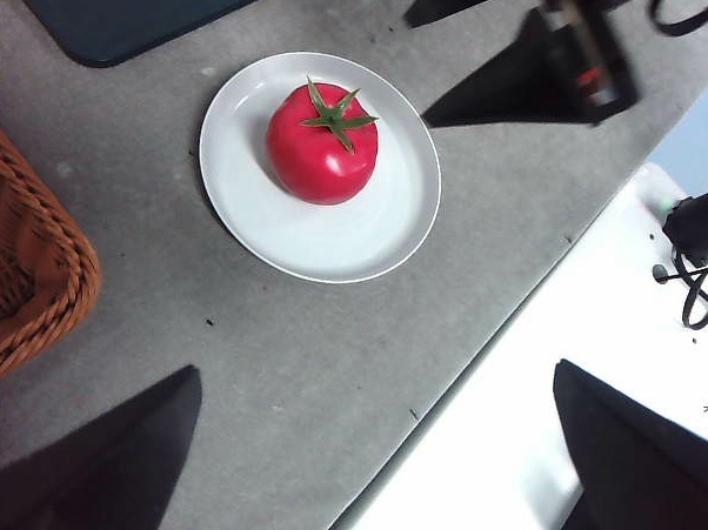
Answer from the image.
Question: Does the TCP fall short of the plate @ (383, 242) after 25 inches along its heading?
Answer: no

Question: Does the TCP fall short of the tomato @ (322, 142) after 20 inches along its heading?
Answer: no

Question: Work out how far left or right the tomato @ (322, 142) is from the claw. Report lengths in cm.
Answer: left 3.9 centimetres

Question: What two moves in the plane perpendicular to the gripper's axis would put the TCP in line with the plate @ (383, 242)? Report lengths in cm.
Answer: right 0.2 centimetres and down 7.1 centimetres

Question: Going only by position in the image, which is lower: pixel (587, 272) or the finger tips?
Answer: the finger tips

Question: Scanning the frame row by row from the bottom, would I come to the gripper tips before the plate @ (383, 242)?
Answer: yes

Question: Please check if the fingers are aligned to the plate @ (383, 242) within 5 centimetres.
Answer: no

